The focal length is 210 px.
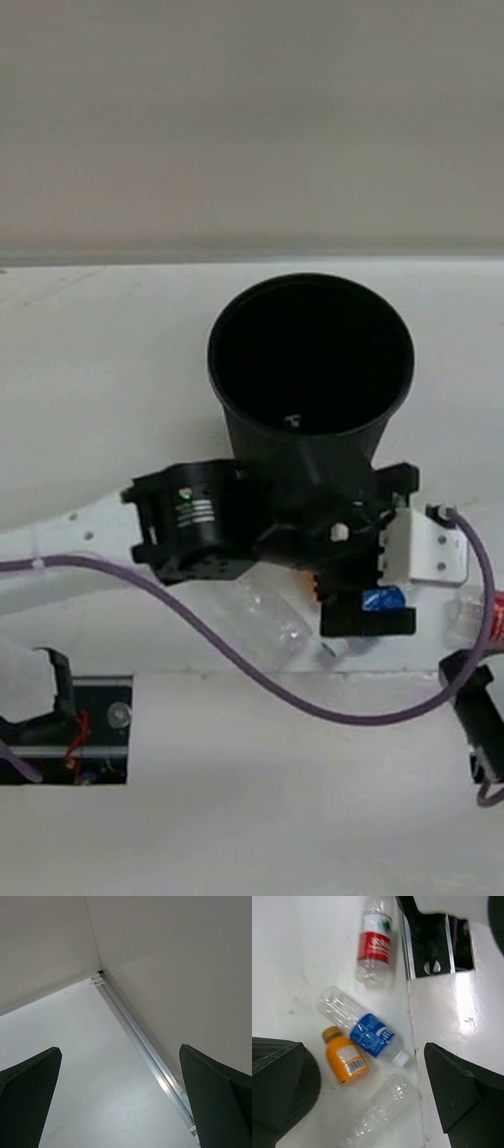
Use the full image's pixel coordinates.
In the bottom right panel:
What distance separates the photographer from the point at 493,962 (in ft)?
1.275

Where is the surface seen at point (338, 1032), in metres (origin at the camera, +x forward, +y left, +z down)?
(0.406, 0.079, 0.021)

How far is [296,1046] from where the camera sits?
132 mm

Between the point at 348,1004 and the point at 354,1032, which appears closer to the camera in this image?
the point at 354,1032

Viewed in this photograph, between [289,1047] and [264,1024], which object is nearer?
[289,1047]

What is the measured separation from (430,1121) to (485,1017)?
0.730 feet

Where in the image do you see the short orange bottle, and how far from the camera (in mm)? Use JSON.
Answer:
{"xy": [345, 1059], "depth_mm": 365}

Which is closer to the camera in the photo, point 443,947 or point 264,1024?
point 443,947

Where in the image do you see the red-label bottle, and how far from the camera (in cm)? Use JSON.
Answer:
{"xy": [373, 946], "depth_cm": 37.3}

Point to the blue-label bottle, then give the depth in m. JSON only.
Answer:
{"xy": [363, 1034], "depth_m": 0.365}

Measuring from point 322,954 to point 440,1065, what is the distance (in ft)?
1.335

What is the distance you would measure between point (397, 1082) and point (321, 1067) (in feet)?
0.540

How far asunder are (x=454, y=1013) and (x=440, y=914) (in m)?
0.179

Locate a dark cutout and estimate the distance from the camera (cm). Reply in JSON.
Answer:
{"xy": [437, 943], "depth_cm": 40.8}

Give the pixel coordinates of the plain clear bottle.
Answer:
[376,1114]

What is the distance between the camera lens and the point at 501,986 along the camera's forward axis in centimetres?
38.4

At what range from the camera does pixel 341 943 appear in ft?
1.460

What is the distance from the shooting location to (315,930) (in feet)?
1.501

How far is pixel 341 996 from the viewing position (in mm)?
436

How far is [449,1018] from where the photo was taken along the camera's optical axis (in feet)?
1.299

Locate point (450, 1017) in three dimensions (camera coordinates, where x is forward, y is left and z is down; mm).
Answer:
(396, -138, -10)

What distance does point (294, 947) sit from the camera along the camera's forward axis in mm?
464
